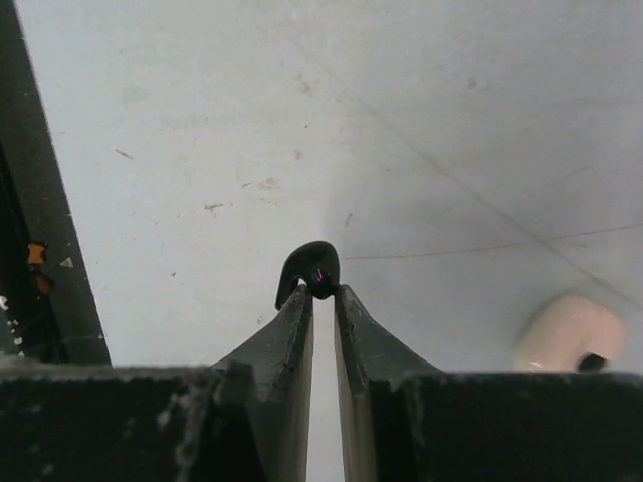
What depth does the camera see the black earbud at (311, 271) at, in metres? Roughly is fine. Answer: Somewhere near 0.14 metres.
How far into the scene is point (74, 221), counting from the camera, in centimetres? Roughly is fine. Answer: Estimated at 18 centimetres.
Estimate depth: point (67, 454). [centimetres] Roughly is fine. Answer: Point (67, 454) sits about 3 centimetres away.
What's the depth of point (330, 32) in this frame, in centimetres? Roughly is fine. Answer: Maybe 16 centimetres.
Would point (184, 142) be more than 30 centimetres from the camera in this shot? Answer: no
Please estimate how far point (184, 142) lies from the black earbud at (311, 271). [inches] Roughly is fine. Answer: About 3 inches.
